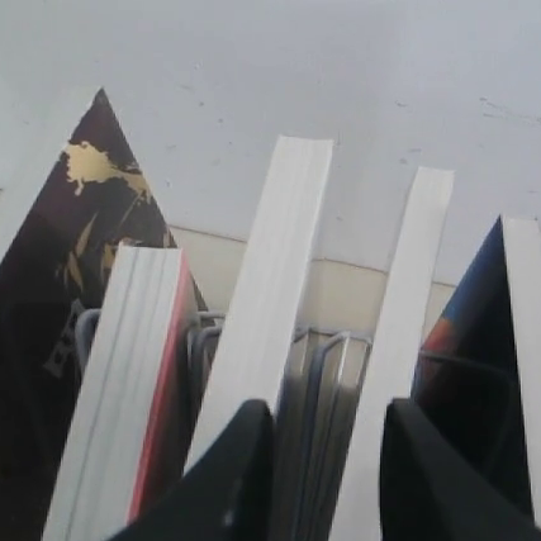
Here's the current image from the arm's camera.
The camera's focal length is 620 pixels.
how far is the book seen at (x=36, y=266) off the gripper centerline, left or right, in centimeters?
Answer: left: 8.7
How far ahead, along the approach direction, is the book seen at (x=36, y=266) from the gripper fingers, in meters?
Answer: 0.076
